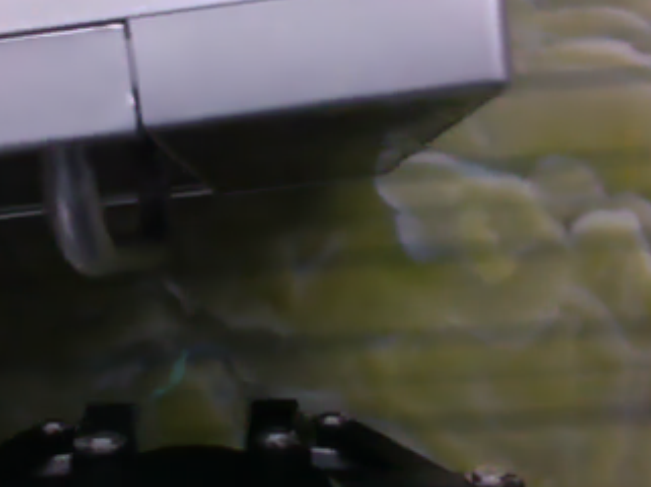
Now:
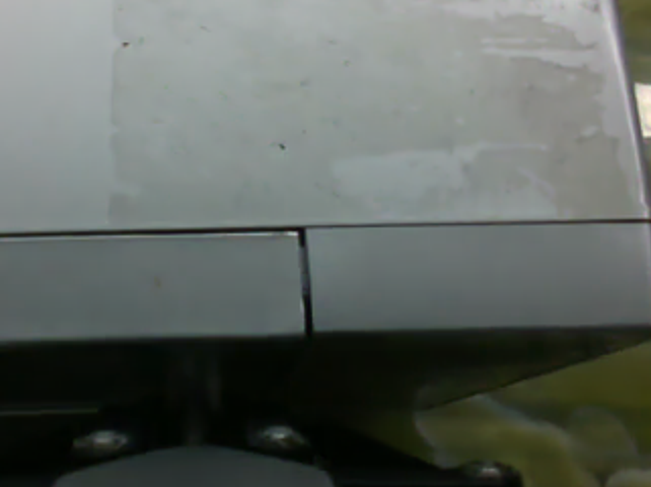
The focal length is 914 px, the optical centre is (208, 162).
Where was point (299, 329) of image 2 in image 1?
[129, 124]
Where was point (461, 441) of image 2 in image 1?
[425, 202]
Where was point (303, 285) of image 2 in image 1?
[130, 79]
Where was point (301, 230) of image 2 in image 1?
[123, 21]
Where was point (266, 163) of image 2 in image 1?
out of view
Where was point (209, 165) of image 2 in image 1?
out of view
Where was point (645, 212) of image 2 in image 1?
out of view
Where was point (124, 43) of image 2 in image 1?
out of view
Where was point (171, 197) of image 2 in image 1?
out of view
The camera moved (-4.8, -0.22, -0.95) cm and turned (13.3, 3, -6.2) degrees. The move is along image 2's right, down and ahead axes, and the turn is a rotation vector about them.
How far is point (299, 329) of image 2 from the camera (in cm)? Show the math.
Match in image 1: (129, 124)
Lens distortion: small
With the camera's turn undone = (129, 124) rotated by (-13.3, -3, 6.2) degrees = (72, 327)
Shift in x = 72 − 299 = -227 px
Pixels from centre = 72 − 208 = -136 px
Depth = (focal length × move right − pixels from centre × move ahead) ÷ shift = (914 × (-4.8) − (-136) × (-0.95)) ÷ (-227) = (-4387.2 − 129.2) ÷ (-227) = -4516.4 ÷ (-227) = 19.9 cm
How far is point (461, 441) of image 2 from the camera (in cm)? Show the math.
Match in image 1: (425, 202)
Lens distortion: small
With the camera's turn undone = (425, 202) rotated by (-13.3, -3, 6.2) degrees = (365, 440)
Shift in x = 365 − 461 = -96 px
Pixels from centre = 365 − 208 = 157 px
Depth = (focal length × move right − pixels from centre × move ahead) ÷ shift = (914 × (-4.8) − 157 × (-0.95)) ÷ (-96) = (-4387.2 − (-149.15)) ÷ (-96) = -4238.05 ÷ (-96) = 44.1 cm
